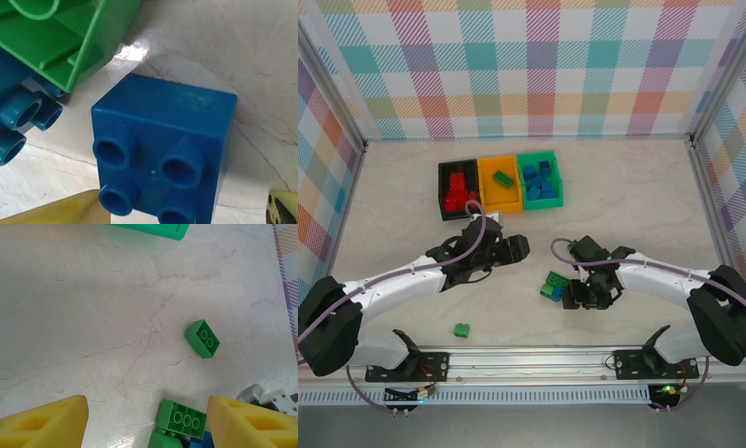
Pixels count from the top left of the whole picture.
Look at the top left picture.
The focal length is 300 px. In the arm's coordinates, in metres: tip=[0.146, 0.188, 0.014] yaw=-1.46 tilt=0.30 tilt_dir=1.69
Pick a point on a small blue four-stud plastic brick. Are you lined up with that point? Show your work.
Small blue four-stud plastic brick: at (164, 148)
Where the gripper would land: (194, 188)
Offset right in the picture ~ -0.002 m
Offset up in the picture ~ 0.030 m
Picture right, in the arm's axes = (cos(yaw), sin(yaw)) = (cos(-1.46), sin(-1.46)) = (0.111, -0.994)
Picture up, in the arm's axes = (-sin(yaw), cos(yaw)) = (0.994, 0.111)
Move = offset right * picture right + offset up * picture up = -0.002 * (0.111, -0.994) + 0.030 * (0.994, 0.111) = (0.030, 0.005) m
Target = tip + move = (0.146, 0.188) + (0.030, 0.005) = (0.176, 0.193) m
Distance to move = sqrt(0.030**2 + 0.005**2) = 0.030 m
Lined up (within 0.02 m)? 0.030 >= 0.02, so no
